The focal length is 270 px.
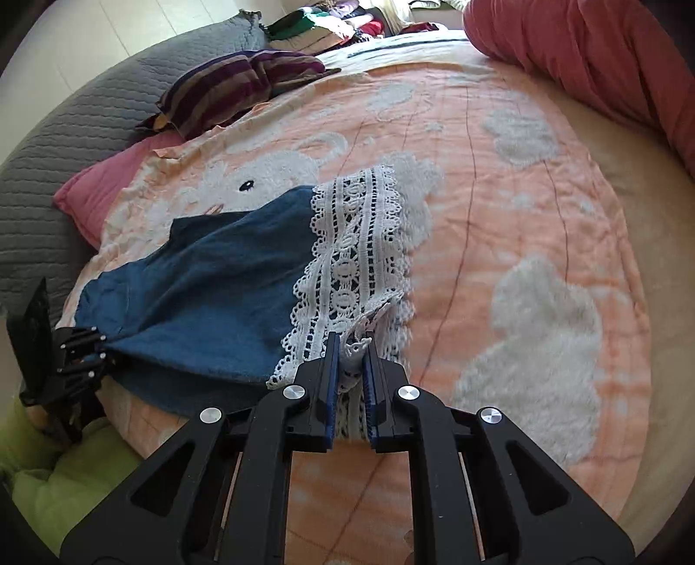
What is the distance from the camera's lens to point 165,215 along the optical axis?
1.476 ft

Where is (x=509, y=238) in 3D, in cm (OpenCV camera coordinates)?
(11.4, -2.6, 16.2)

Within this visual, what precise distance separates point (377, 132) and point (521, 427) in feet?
1.203

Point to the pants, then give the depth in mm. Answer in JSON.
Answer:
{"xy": [208, 286], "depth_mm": 212}

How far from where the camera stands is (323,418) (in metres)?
0.068

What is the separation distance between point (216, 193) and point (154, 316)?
253mm

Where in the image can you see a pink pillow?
(104,183)

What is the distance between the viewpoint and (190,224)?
0.297m

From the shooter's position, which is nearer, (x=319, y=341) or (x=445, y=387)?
(x=445, y=387)

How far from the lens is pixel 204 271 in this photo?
0.704 ft

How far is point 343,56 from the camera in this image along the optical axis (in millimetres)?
953

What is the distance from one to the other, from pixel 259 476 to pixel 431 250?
17.1 cm

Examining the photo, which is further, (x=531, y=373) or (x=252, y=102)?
(x=252, y=102)

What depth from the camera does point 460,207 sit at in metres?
0.198

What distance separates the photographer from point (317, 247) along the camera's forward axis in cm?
19.2

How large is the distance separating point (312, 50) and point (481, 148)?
182.8 cm

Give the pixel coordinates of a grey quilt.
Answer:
(65, 130)

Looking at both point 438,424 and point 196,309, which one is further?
point 196,309

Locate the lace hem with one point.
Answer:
(356, 243)

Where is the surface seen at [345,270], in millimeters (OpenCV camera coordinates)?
(-2, -3, 162)

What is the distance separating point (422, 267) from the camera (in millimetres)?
176
